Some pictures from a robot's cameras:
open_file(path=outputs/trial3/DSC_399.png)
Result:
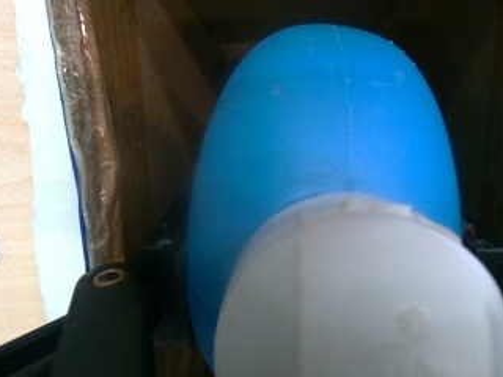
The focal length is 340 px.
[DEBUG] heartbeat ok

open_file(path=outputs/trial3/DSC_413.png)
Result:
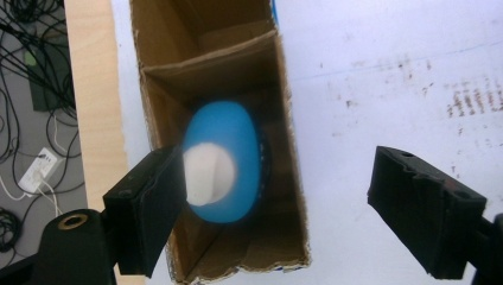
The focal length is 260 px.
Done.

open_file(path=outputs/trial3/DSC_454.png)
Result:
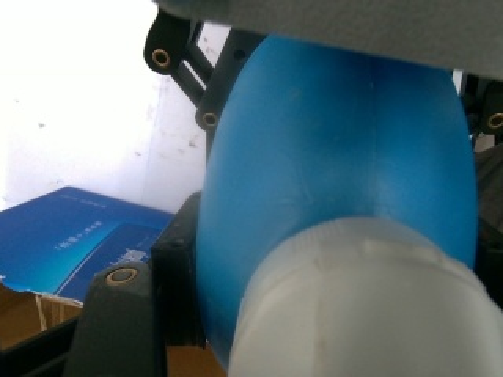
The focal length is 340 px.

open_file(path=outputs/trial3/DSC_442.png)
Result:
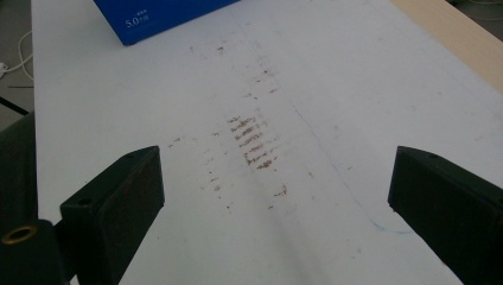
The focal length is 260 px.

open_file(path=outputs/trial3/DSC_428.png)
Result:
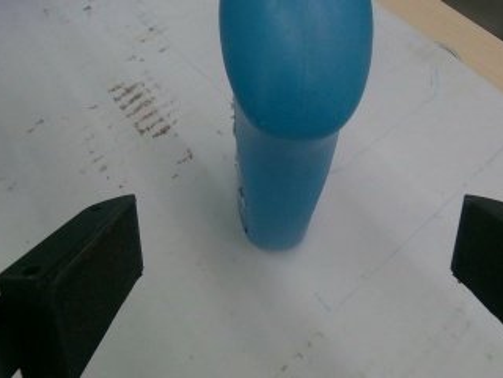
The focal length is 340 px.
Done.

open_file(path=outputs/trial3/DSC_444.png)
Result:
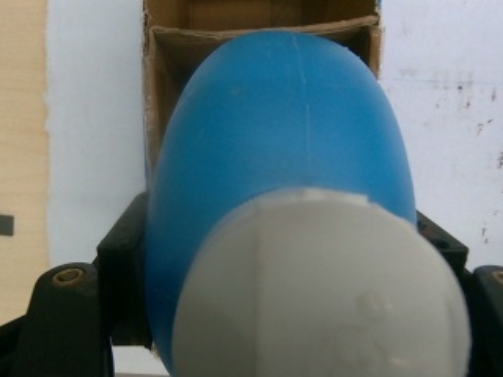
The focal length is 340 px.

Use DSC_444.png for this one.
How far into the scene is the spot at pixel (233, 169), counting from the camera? Approximately 72 mm.
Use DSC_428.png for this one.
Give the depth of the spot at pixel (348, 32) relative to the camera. Roughly 103 mm from the viewpoint.
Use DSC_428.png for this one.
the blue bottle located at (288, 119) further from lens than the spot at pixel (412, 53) no
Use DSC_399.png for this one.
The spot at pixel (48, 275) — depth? It's 254 mm away.
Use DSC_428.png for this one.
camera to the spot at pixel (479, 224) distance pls Depth: 82 mm.
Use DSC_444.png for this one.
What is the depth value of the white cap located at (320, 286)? Roughly 56 mm.
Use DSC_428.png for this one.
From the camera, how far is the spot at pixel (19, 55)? The camera is 324 mm from the spot at pixel (19, 55).
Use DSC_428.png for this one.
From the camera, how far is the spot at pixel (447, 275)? That's 228 mm.
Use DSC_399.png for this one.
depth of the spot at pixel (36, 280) The camera is 272 mm from the spot at pixel (36, 280).
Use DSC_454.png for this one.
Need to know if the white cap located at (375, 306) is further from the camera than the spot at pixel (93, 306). no
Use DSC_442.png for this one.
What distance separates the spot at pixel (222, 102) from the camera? Close to 309 mm.
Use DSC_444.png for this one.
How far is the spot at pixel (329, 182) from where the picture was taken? The camera is 71 mm from the spot at pixel (329, 182).
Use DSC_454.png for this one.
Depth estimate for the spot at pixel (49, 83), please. Maybe 350 mm.
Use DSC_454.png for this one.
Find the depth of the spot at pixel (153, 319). Approximately 69 mm.
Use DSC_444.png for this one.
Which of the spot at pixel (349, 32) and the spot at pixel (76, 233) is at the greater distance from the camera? The spot at pixel (76, 233) is deeper.
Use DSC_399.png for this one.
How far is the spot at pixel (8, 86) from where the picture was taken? Its depth is about 248 mm.
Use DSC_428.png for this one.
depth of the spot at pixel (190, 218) I'd estimate 250 mm.
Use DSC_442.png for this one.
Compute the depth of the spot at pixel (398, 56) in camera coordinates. 315 mm from the camera.
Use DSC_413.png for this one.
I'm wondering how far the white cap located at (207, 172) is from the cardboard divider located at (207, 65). approx 96 mm
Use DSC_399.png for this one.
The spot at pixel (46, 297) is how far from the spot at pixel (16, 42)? 181 mm or so.
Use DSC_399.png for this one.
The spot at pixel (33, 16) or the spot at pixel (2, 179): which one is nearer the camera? The spot at pixel (33, 16) is the nearer one.
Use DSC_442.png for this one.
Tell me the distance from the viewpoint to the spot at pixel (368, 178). That's 251 mm.
